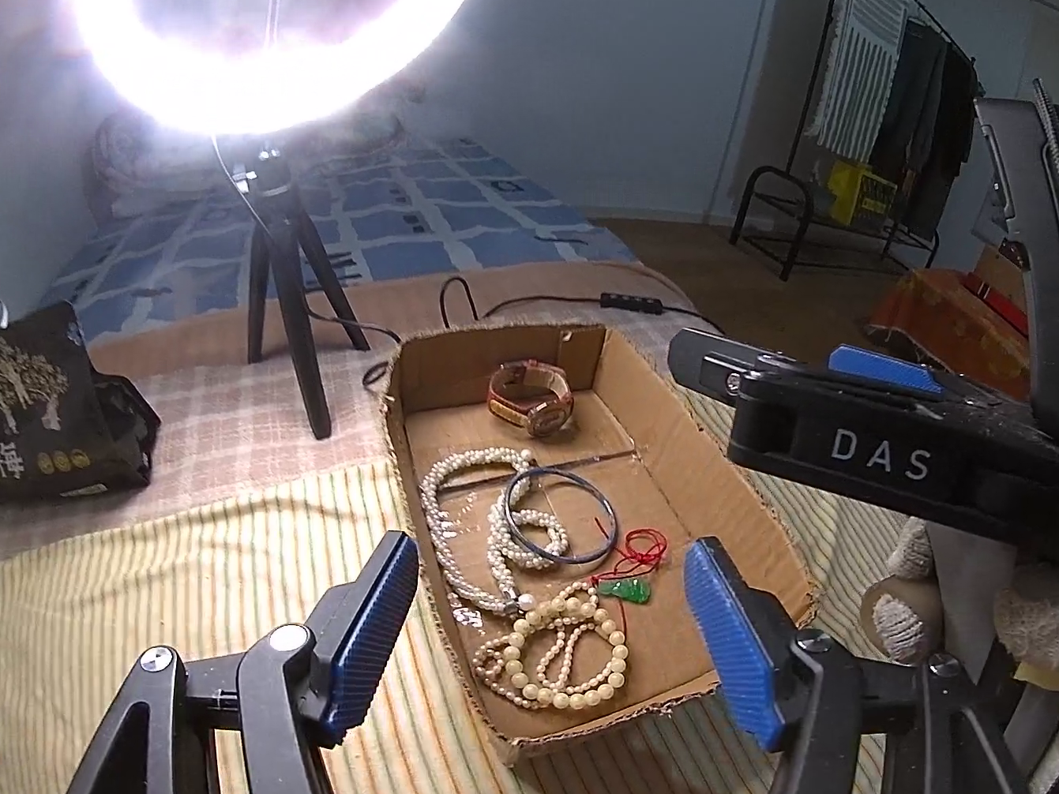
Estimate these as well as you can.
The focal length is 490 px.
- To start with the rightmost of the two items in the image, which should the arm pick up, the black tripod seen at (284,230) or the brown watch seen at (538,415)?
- The brown watch.
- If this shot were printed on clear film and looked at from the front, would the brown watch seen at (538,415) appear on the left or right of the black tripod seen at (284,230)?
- Right.
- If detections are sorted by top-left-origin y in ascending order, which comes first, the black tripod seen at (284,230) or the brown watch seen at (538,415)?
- The black tripod.
